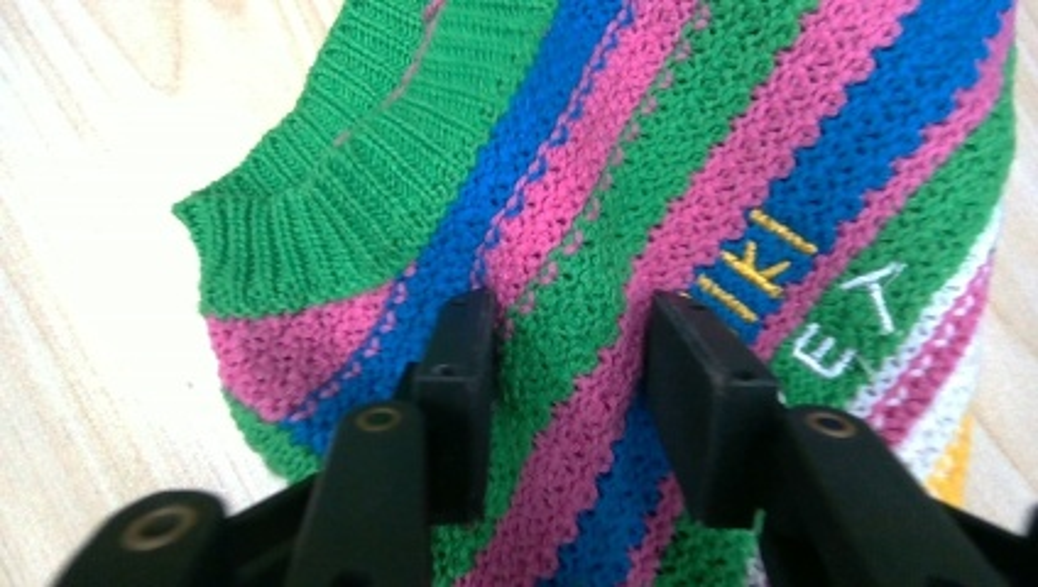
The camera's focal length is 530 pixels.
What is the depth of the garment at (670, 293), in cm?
8.8
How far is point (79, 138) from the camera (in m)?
0.115
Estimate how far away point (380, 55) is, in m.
0.099
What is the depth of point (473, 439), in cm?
6.8
